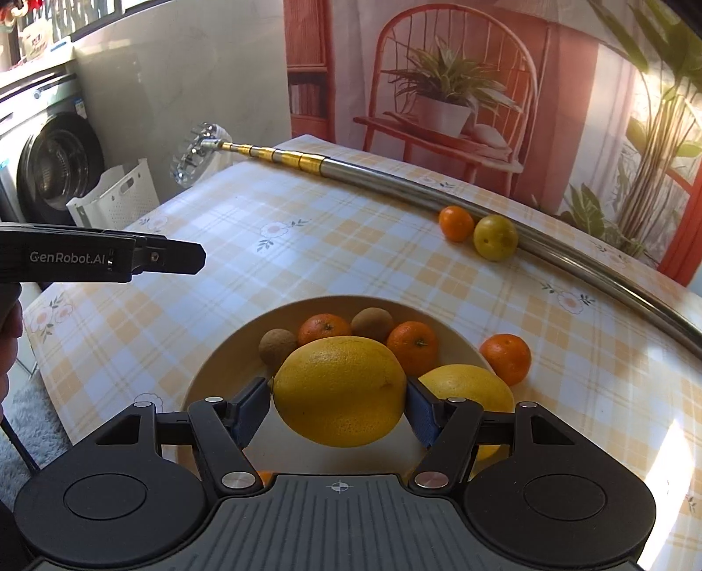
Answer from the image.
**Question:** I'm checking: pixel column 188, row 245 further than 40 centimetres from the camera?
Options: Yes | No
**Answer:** No

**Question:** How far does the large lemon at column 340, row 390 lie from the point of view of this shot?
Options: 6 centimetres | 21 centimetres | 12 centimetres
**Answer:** 12 centimetres

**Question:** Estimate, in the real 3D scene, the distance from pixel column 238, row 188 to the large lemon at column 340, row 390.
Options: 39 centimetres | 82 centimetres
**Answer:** 39 centimetres

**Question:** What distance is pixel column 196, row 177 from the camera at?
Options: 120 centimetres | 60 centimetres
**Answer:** 60 centimetres

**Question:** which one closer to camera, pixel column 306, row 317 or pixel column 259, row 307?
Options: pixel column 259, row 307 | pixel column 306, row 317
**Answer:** pixel column 306, row 317

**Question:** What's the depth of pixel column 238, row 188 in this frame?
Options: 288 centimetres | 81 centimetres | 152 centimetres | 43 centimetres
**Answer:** 43 centimetres

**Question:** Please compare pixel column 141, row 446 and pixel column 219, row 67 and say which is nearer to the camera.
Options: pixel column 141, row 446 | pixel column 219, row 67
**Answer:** pixel column 141, row 446

